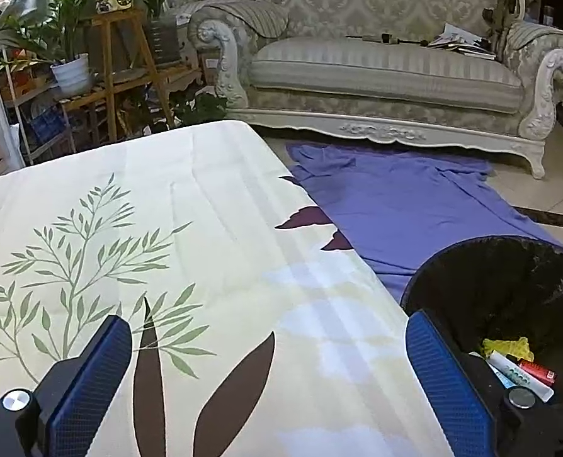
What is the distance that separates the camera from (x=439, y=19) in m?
1.822

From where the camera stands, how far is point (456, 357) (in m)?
0.088

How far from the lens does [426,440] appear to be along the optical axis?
6.46 inches

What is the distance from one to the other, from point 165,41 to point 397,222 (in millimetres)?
1155

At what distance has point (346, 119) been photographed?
1.711m

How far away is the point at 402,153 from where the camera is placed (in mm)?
1718

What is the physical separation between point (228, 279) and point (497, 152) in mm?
1724

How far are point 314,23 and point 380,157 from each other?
0.966 m

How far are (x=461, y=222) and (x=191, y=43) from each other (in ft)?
4.899

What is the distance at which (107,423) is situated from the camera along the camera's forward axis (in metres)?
0.176

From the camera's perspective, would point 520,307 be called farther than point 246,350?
Yes

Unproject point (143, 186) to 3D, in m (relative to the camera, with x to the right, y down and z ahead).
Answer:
(-0.142, -0.043, 0.377)

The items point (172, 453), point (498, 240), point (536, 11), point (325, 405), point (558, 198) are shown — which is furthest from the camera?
point (536, 11)

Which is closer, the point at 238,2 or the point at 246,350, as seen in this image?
the point at 246,350

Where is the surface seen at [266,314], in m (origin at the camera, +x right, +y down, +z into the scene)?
(-0.009, 0.054, 0.239)

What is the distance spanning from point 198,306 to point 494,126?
1.711 m

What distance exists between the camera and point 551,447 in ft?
0.178

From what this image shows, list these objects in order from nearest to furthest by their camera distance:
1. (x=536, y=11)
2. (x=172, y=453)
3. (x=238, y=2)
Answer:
1. (x=172, y=453)
2. (x=238, y=2)
3. (x=536, y=11)

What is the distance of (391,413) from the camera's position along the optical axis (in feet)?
0.589

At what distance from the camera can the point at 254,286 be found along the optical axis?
259mm

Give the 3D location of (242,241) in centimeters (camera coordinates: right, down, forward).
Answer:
(-3.0, 1.0, 29.9)

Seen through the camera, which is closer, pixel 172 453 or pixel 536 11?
pixel 172 453

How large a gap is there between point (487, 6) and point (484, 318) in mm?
2074
